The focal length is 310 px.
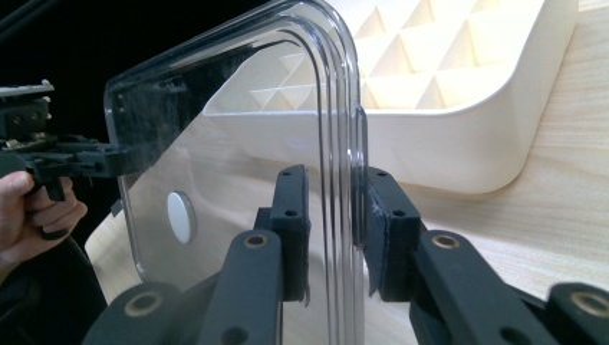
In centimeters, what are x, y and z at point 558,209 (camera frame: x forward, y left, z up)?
(16.1, -13.2, -1.9)

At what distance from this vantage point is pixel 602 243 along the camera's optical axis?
14.3 centimetres

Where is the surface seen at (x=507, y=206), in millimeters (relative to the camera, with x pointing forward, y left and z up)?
(176, -116, -19)

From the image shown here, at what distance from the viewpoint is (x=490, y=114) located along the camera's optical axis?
5.45 inches

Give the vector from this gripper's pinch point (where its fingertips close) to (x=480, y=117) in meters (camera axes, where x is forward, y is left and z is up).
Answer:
(0.027, -0.070, 0.031)

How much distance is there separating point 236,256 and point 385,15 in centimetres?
34.0

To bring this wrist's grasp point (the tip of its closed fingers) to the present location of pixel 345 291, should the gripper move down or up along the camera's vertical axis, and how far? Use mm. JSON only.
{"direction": "down", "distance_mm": 33}

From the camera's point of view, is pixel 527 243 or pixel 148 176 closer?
pixel 527 243

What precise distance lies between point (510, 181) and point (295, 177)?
145mm

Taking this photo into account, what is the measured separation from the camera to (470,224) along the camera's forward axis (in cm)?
18.1

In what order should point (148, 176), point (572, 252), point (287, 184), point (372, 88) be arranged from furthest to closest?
point (148, 176) → point (372, 88) → point (572, 252) → point (287, 184)

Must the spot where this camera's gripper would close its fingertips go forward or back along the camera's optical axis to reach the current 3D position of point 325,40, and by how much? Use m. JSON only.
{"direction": "back", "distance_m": 0.023}

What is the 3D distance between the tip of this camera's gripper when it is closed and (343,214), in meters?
0.02

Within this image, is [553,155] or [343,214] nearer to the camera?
[343,214]

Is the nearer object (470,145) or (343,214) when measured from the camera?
(343,214)

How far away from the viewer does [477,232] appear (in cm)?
17.6

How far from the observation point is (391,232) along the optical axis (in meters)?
0.08

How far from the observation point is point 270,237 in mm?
71

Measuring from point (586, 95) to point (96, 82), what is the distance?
52.76 inches

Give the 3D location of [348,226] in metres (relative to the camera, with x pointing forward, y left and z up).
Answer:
(0.095, -0.013, -0.017)

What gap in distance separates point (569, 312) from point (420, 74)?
27.0 centimetres

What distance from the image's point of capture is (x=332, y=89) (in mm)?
90

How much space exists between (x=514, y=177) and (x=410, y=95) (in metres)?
0.09

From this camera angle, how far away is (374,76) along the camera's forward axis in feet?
0.83

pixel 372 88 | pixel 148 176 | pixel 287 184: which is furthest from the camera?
pixel 148 176

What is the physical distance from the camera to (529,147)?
0.594ft

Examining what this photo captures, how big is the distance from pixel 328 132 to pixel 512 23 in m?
0.21
